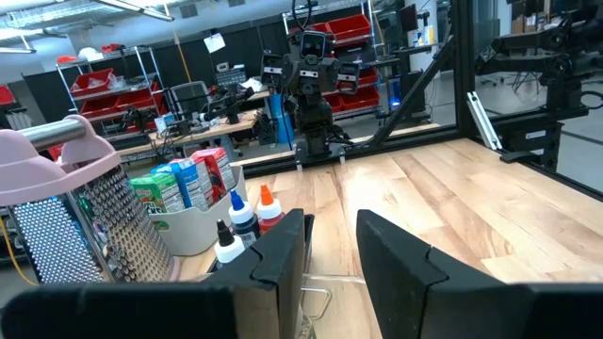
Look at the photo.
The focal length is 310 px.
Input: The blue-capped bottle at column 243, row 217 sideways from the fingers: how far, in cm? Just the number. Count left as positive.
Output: +8.4
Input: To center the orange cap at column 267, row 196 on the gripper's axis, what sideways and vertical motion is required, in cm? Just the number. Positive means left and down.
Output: +5.5, +9.5
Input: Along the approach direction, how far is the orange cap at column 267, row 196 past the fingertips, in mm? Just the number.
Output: 236
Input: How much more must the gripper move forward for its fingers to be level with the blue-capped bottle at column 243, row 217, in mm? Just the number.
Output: 232
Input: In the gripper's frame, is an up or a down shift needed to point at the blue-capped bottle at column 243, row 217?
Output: down
